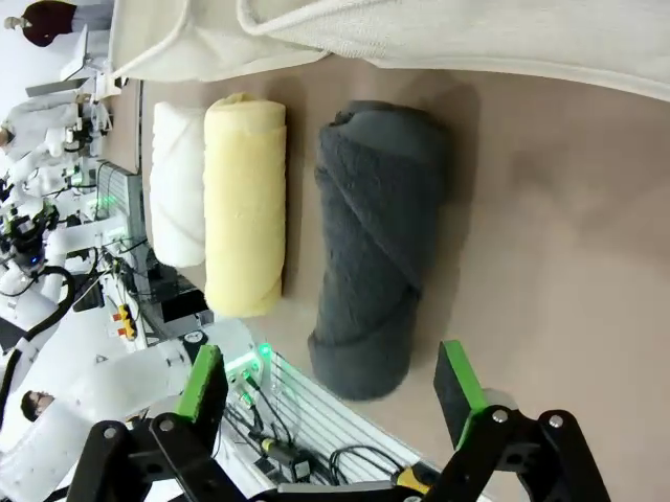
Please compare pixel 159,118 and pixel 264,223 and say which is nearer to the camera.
pixel 264,223
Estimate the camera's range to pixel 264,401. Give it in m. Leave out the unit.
0.800
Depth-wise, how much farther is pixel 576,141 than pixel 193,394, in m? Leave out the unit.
0.074
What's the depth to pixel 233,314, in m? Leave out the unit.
0.373
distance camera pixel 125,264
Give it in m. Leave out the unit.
1.712
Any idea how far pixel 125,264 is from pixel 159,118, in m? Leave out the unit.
1.555
